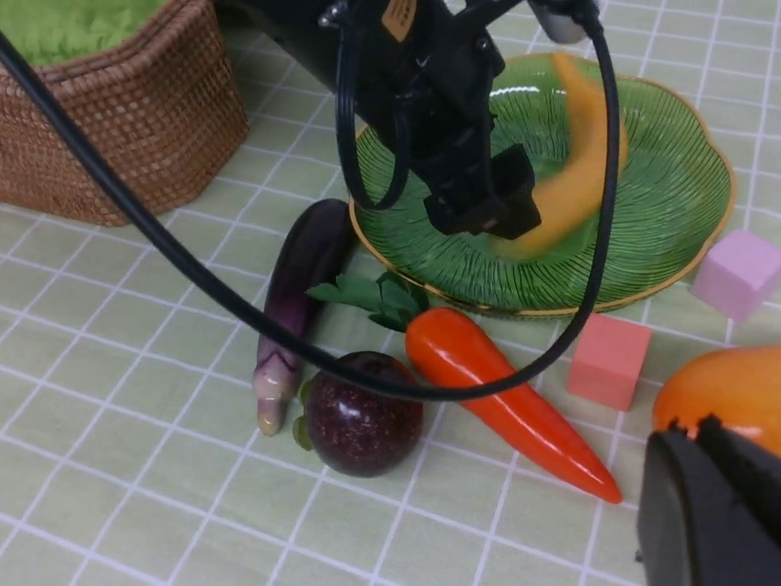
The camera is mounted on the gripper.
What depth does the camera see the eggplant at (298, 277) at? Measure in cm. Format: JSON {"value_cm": 44}
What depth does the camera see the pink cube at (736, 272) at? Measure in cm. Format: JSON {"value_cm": 42}
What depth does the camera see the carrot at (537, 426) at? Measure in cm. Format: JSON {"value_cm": 38}
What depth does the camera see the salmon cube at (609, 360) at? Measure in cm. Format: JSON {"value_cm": 39}
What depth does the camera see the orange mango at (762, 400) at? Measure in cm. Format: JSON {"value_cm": 35}
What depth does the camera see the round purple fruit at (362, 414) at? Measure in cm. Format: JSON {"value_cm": 36}
